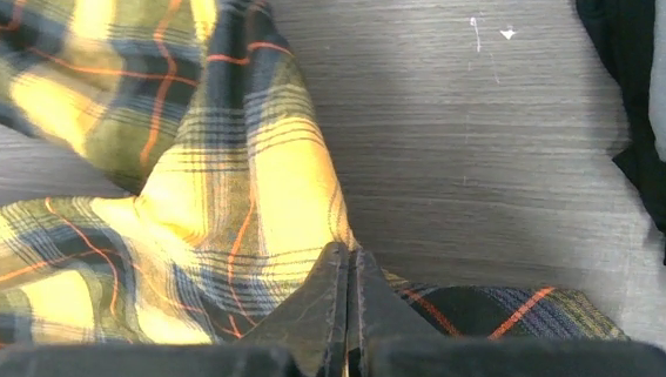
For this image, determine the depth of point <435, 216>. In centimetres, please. 28.8 centimetres
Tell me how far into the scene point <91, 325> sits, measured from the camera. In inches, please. 13.9 inches
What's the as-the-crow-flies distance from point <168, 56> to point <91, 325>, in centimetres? 19.0 centimetres
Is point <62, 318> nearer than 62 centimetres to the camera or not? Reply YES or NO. YES
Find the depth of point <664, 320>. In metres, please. 0.258 metres
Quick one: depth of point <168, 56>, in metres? 0.317 metres
